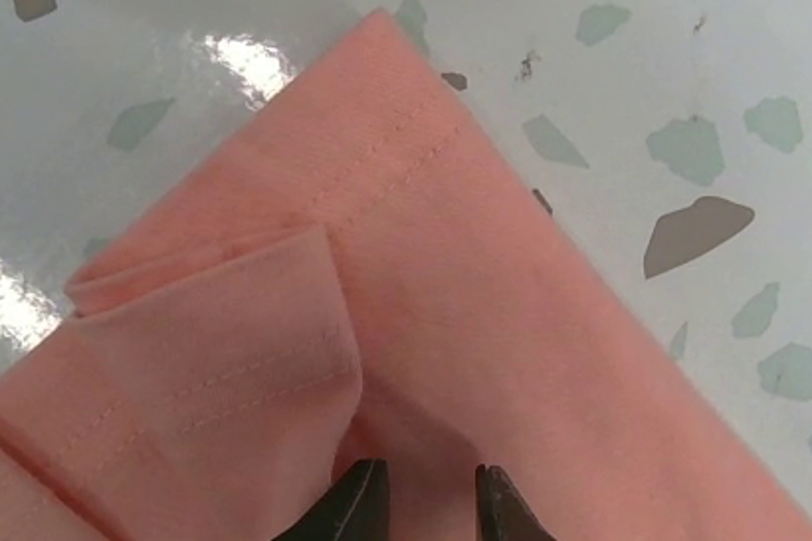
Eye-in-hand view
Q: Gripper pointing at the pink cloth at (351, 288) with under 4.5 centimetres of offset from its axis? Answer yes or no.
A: Yes.
